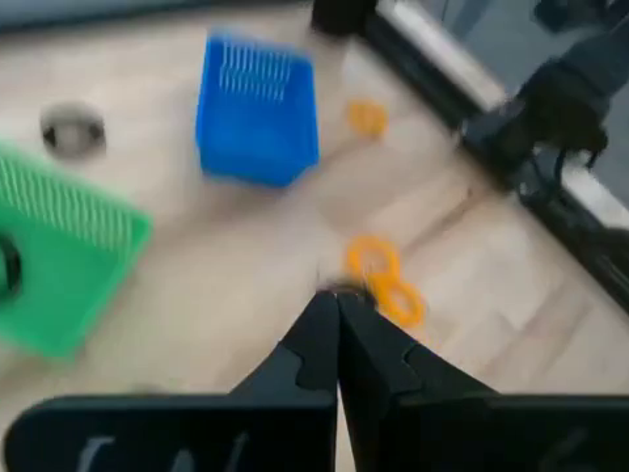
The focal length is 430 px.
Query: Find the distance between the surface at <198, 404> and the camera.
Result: 3.5 cm.
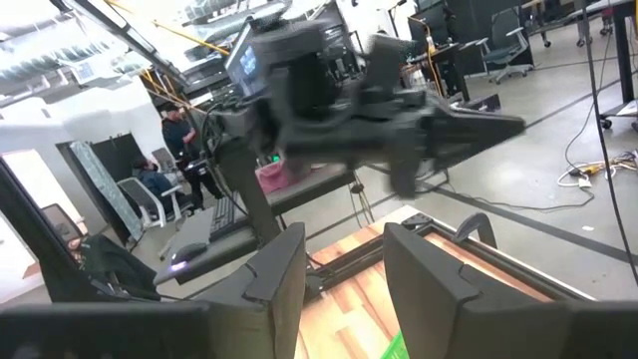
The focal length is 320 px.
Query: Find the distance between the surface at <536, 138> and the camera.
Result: 304.0 cm.
